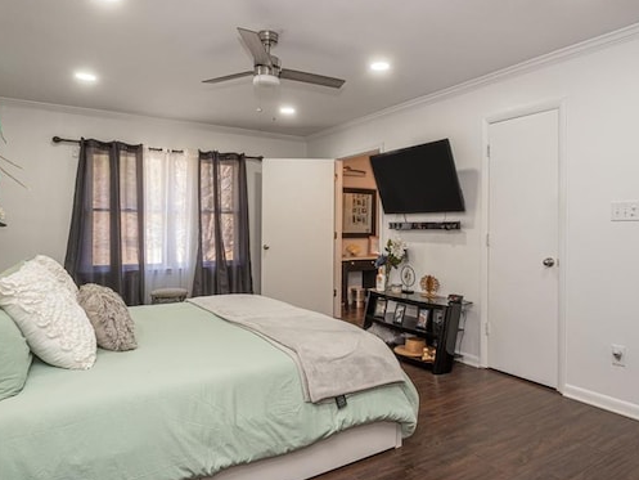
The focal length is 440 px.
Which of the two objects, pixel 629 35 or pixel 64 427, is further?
pixel 629 35

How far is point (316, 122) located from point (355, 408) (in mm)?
4051

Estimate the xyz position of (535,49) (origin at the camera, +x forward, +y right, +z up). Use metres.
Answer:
(3.09, 1.56, 1.37)

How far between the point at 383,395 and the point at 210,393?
0.91m

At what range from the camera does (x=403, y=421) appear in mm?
2319

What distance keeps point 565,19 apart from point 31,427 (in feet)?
11.0

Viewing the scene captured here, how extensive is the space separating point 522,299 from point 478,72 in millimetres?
1885

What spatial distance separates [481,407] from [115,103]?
4502 millimetres

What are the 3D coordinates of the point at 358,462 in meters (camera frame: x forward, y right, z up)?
(2.26, 0.20, -1.15)

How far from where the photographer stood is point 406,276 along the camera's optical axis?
4539 mm

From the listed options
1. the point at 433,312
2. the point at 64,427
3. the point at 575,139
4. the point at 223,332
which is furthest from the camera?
the point at 433,312

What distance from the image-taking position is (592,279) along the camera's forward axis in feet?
9.60

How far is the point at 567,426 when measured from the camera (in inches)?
102

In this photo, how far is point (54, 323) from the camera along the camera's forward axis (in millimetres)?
1900

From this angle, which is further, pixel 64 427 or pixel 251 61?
pixel 251 61

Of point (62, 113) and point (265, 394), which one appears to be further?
point (62, 113)

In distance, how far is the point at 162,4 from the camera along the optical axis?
263 cm

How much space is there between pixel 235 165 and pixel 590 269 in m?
4.21

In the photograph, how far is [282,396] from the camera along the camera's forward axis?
1.99 meters

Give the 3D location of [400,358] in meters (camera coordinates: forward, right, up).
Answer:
(4.04, 0.76, -1.10)

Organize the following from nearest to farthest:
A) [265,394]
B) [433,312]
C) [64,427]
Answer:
[64,427] < [265,394] < [433,312]

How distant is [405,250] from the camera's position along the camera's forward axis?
4.56m

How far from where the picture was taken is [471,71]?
354 centimetres
